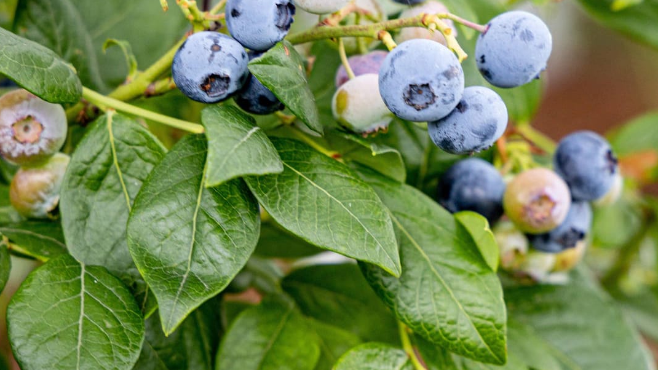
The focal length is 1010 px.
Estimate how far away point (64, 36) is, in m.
0.220
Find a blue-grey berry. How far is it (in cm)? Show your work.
Location: (471, 122)
Edges: (438, 146), (503, 100)
Size in the image = √((503 − 438)² + (146 − 100)²) = 80 px
Physical size ≈ 1.5 cm
Depth = focal length × physical size / size in the image = 1010 × 1.5 / 80 = 18.9 cm
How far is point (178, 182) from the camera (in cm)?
18.4
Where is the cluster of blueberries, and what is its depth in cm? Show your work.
Location: (539, 204)
Edges: (447, 209), (622, 185)
Size in the image = √((622 − 447)² + (209 − 185)²) = 177 px
Physical size ≈ 4.0 cm
Depth = focal length × physical size / size in the image = 1010 × 4.0 / 177 = 22.8 cm
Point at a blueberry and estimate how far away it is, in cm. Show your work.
Location: (421, 81)
Edges: (379, 75), (463, 86)
Size in the image = √((463 − 379)² + (86 − 75)²) = 85 px
Physical size ≈ 1.5 cm
Depth = focal length × physical size / size in the image = 1010 × 1.5 / 85 = 17.8 cm
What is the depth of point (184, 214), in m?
0.181
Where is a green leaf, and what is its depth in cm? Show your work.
Location: (189, 231)
Edges: (172, 330), (196, 134)
Size in the image = √((196 − 172)² + (330 − 134)²) = 197 px
Physical size ≈ 3.5 cm
Depth = focal length × physical size / size in the image = 1010 × 3.5 / 197 = 17.9 cm
